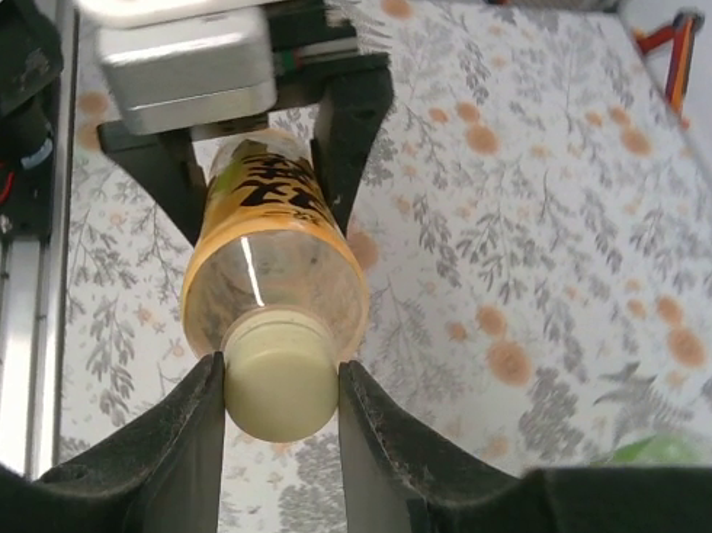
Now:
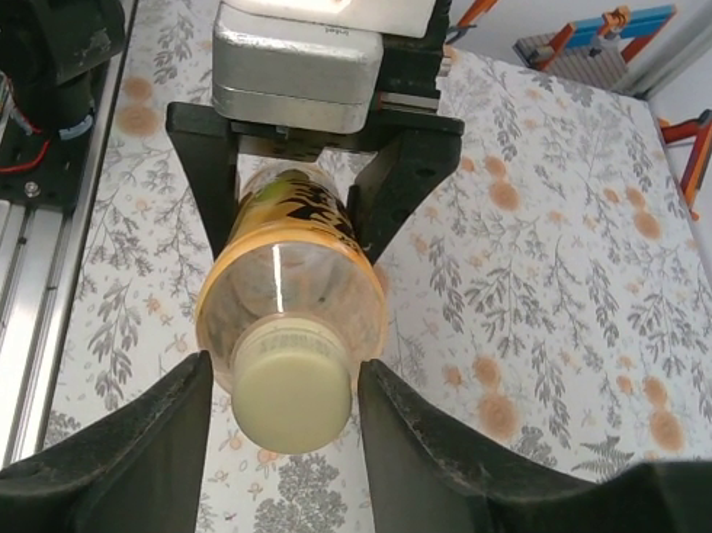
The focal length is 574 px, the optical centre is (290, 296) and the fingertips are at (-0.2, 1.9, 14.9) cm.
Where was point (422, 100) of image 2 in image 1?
[337, 44]
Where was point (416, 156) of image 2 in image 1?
[350, 101]
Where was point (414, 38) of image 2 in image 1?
out of view
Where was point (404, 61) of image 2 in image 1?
[294, 24]
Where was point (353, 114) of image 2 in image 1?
[260, 93]
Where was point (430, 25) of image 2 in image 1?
out of view
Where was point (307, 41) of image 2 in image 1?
[187, 39]
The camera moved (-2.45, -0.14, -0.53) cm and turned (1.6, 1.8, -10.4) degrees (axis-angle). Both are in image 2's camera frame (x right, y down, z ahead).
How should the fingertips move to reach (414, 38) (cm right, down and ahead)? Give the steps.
In image 1: out of view, so can't triangulate
Estimated depth ≈ 14.2 cm
Right of the camera = (x - centre x) × depth / focal length = (414 - 290) × 14.2 / 574 = 3.1 cm
Down from the camera = (y - centre y) × depth / focal length = (38 - 296) × 14.2 / 574 = -6.4 cm
From the fingertips = (right, down, depth) - fingertips = (3.1, -6.4, 14.2) - (-0.2, 1.9, 14.9) = (3.3, -8.3, -0.7) cm
Between the fingers? no
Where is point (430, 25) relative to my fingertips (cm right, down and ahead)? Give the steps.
In image 1: out of view, so can't triangulate
Estimated depth ≈ 14.0 cm
Right of the camera = (x - centre x) × depth / focal length = (430 - 290) × 14.0 / 574 = 3.4 cm
Down from the camera = (y - centre y) × depth / focal length = (25 - 296) × 14.0 / 574 = -6.6 cm
From the fingertips = (right, down, depth) - fingertips = (3.4, -6.6, 14.0) - (-0.2, 1.9, 14.9) = (3.6, -8.5, -0.9) cm
Between the fingers? no
